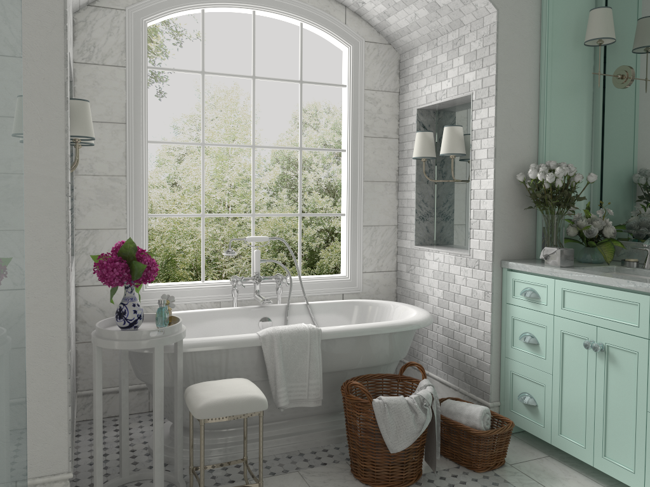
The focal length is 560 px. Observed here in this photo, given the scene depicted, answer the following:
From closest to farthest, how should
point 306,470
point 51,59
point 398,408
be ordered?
point 51,59 → point 398,408 → point 306,470

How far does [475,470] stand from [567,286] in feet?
3.79

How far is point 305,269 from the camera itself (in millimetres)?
9916

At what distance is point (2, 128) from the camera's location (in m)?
1.14

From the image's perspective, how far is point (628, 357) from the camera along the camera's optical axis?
111 inches

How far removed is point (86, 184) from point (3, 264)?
2836 mm

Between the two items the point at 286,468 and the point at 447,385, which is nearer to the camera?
the point at 286,468

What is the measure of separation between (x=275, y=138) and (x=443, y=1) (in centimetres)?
603

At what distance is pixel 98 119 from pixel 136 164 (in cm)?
38

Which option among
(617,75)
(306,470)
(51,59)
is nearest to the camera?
(51,59)

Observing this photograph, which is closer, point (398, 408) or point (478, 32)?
point (398, 408)

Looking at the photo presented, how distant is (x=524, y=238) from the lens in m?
3.74

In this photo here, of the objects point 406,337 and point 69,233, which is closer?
point 69,233

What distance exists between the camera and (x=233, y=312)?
3.94 meters

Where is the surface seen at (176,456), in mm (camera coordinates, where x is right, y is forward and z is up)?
(-789, 2980, -1254)

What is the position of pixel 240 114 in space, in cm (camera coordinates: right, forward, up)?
(-140, 936, 176)

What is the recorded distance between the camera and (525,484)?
3031 millimetres

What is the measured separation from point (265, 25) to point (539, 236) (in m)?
7.08

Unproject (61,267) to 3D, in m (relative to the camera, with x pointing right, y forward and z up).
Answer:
(-1.24, 2.66, -0.22)

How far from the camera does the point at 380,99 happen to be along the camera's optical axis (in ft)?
15.2

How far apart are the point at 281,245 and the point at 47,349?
711cm

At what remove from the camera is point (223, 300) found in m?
4.18

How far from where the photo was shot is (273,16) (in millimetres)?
4325
